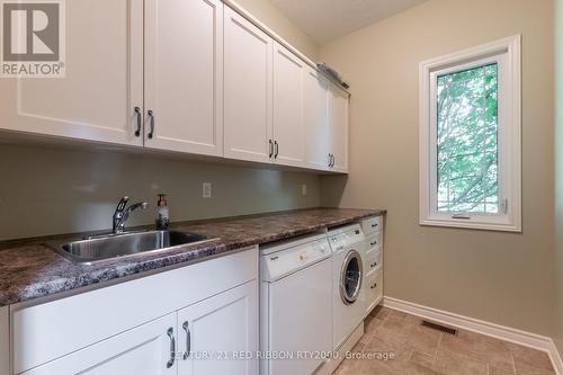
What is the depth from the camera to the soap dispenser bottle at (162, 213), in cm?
146.6
